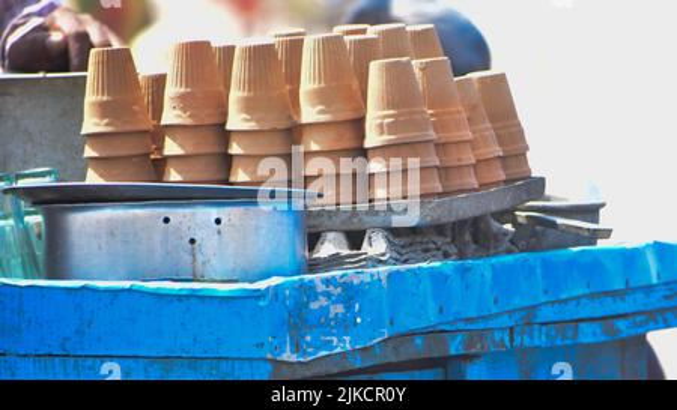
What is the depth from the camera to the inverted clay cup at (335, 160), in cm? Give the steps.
Edge pixels: (304, 160), (363, 156)
Physical size across the line of sight ≈ 15.4 cm
Size in pixels = √((363 - 304)² + (160 - 156)²) = 59 px
Focal length ≈ 1280 px
Depth = focal length × physical size / size in pixels = 1280 × 15.4 / 59 = 334.1 cm
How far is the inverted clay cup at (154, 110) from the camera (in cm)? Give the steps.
Edge pixels: (153, 73), (153, 156)
Physical size across the line of sight ≈ 23.8 cm
Size in pixels = 156 - 73 = 83 px
Depth = focal length × physical size / size in pixels = 1280 × 23.8 / 83 = 367.0 cm
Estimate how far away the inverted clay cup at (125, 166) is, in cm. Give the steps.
Edge pixels: (86, 169), (154, 168)
Physical size across the line of sight ≈ 18.4 cm
Size in pixels = √((154 - 86)² + (169 - 168)²) = 68 px
Depth = focal length × physical size / size in pixels = 1280 × 18.4 / 68 = 346.4 cm
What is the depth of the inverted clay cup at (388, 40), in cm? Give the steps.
Edge pixels: (367, 33), (408, 34)
Physical size across the line of sight ≈ 11.3 cm
Size in pixels = √((408 - 367)² + (34 - 33)²) = 41 px
Depth = focal length × physical size / size in pixels = 1280 × 11.3 / 41 = 352.8 cm
